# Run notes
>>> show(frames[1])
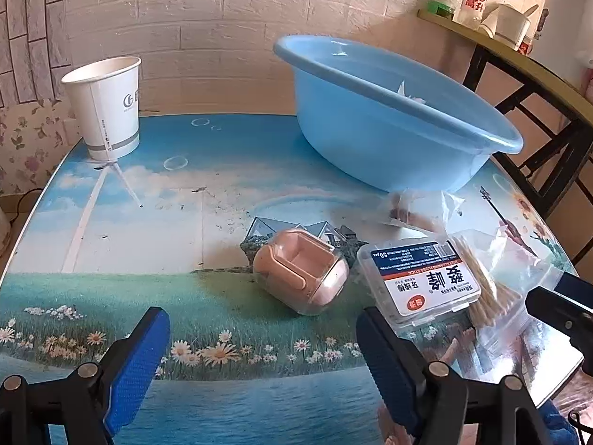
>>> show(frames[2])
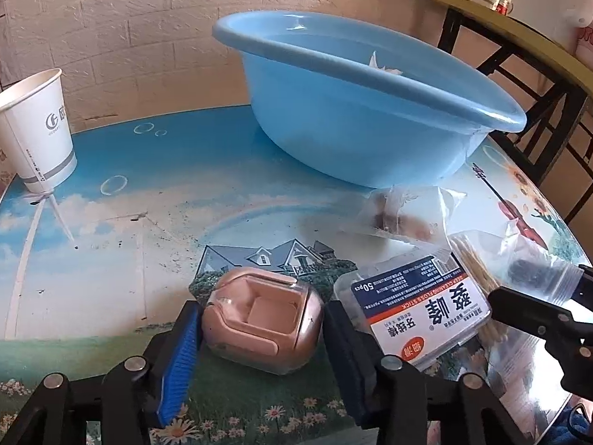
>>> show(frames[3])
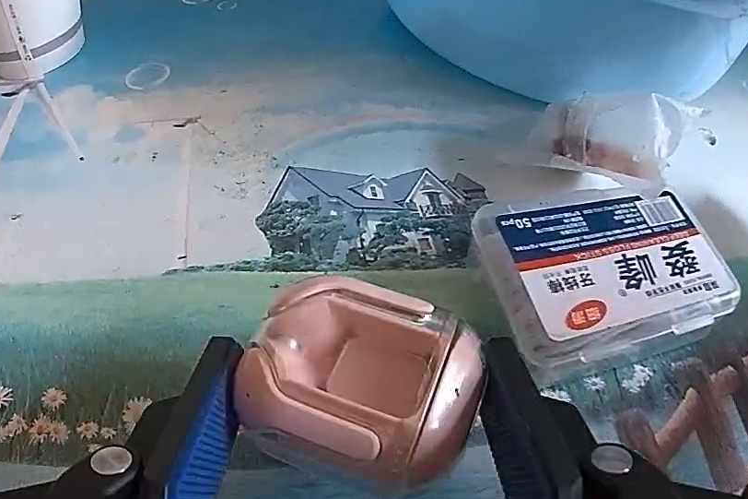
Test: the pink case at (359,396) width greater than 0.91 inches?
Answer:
yes
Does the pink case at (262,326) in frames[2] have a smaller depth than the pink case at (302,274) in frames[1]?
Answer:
yes
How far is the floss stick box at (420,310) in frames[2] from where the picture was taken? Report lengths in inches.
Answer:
4.4
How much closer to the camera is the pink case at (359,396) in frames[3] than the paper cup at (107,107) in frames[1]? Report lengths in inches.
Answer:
3.8
